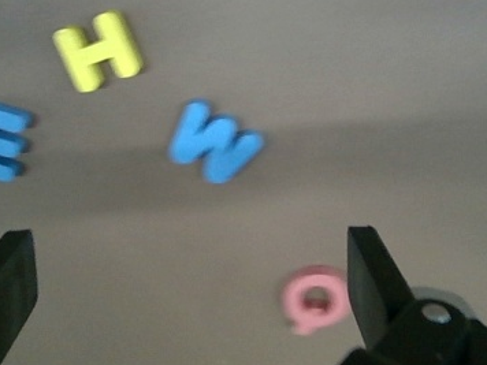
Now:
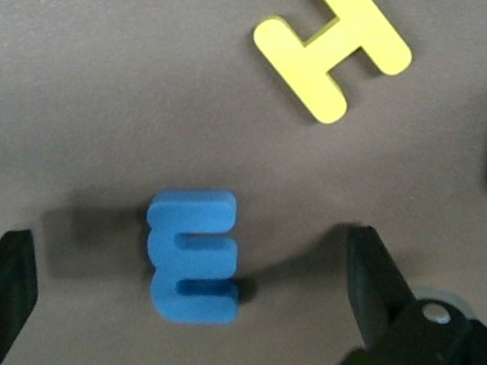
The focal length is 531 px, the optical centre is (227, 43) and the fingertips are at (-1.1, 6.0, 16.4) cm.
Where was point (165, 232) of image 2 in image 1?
out of view
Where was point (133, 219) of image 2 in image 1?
out of view
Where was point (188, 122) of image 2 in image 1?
[9, 69]
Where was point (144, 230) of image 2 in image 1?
out of view
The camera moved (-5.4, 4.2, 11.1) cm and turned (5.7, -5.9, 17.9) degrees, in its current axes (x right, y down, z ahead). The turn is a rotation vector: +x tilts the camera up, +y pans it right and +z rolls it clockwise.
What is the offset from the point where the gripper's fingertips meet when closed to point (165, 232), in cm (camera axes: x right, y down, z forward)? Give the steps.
In image 1: out of view, so can't triangulate
Estimated depth ≈ 14.1 cm
Right of the camera = (x - centre x) · depth / focal length = (165 - 227) · 14.1 / 531 = -1.6 cm
Down from the camera = (y - centre y) · depth / focal length = (232 - 43) · 14.1 / 531 = 5.0 cm
Offset = (right, down, depth) - fingertips = (-1.6, 5.0, 14.1) - (-1.1, 6.0, 16.4) = (-0.5, -1.0, -2.3) cm
Between the fingers? maybe
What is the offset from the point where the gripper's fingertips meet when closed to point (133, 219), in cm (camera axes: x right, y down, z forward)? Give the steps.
In image 1: out of view, so can't triangulate
Estimated depth ≈ 14.9 cm
Right of the camera = (x - centre x) · depth / focal length = (133 - 227) · 14.9 / 531 = -2.6 cm
Down from the camera = (y - centre y) · depth / focal length = (219 - 43) · 14.9 / 531 = 4.9 cm
Offset = (right, down, depth) - fingertips = (-2.6, 4.9, 14.9) - (-1.1, 6.0, 16.4) = (-1.5, -1.1, -1.5) cm
Between the fingers? maybe
